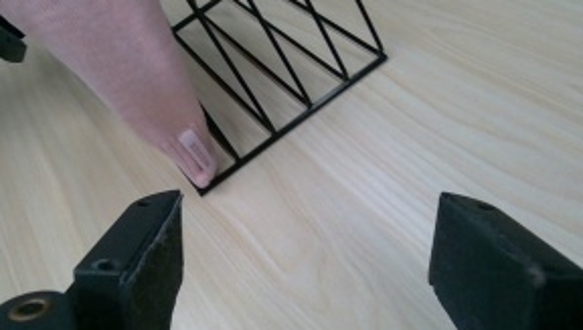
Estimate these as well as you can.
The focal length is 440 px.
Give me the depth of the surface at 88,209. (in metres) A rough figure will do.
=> approximately 0.31 m
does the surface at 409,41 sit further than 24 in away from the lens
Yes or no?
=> no
